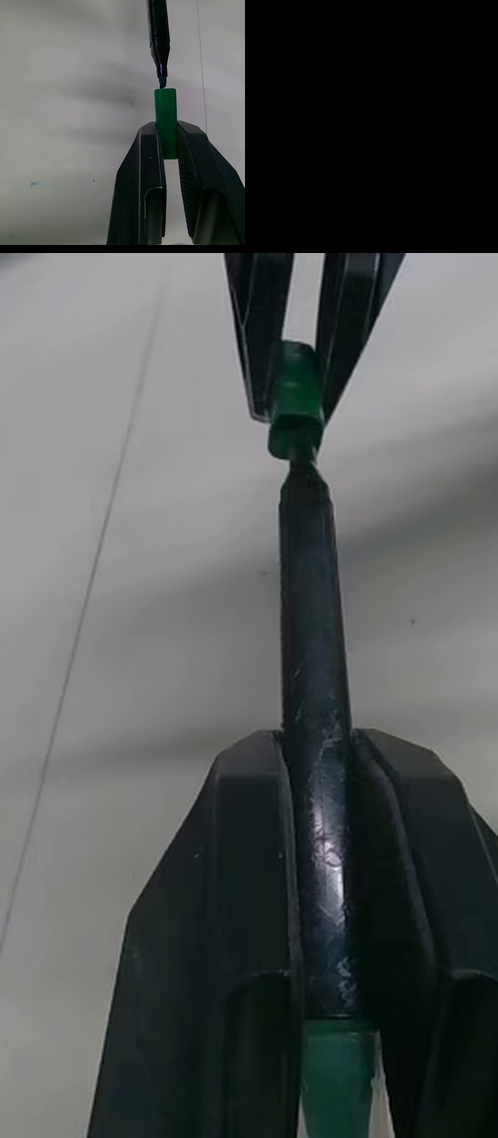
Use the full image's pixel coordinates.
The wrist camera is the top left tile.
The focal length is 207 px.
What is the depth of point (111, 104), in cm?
21.6
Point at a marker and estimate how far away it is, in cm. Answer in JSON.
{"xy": [158, 25], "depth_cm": 11.3}
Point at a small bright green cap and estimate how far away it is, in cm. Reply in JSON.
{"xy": [165, 106], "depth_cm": 9.6}
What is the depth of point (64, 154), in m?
0.18
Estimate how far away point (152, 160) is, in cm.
6.8
